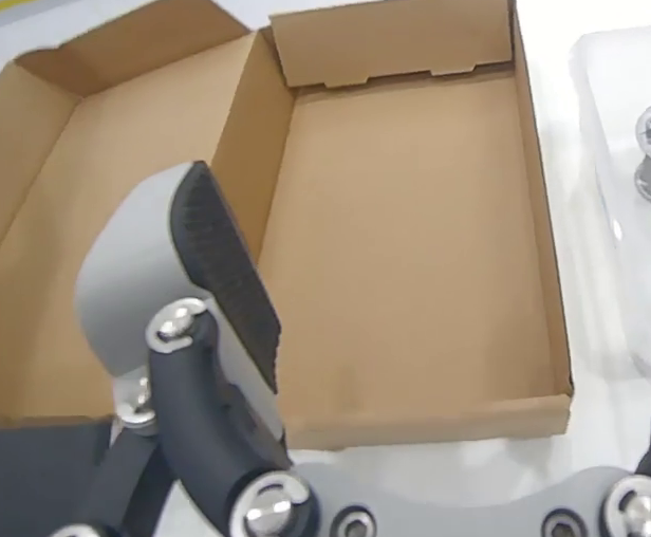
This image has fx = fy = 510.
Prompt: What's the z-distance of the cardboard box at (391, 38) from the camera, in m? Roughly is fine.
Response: 0.39 m.

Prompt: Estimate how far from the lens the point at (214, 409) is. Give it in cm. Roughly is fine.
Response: 8 cm.

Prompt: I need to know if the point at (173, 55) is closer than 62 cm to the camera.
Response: Yep.

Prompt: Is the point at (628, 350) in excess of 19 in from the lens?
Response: Nope.

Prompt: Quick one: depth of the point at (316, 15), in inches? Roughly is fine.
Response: 16 in.

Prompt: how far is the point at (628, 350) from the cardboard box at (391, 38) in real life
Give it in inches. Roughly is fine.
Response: 11 in.

